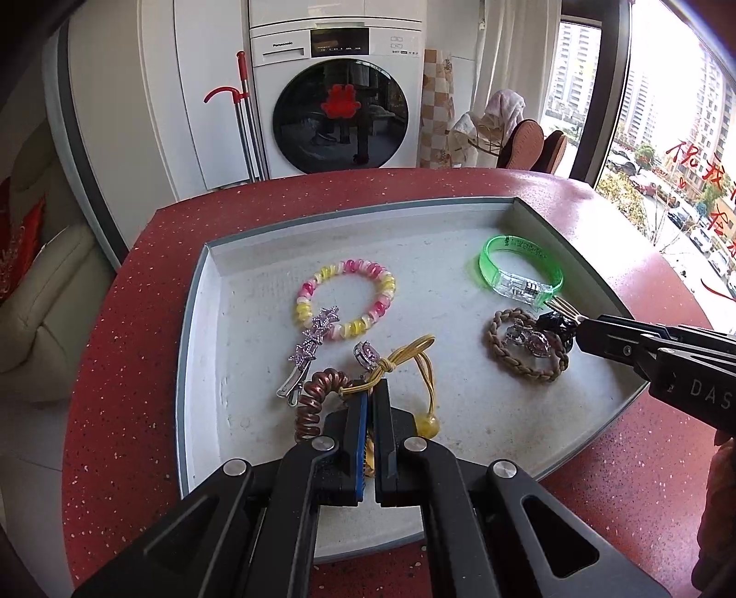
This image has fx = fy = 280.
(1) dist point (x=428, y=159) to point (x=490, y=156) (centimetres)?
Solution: 35.0 cm
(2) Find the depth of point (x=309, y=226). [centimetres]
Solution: 20.9 cm
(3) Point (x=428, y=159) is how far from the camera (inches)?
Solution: 43.7 in
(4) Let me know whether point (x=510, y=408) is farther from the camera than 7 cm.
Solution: yes
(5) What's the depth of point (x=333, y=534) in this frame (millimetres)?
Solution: 104 mm
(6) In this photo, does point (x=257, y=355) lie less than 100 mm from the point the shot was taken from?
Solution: no
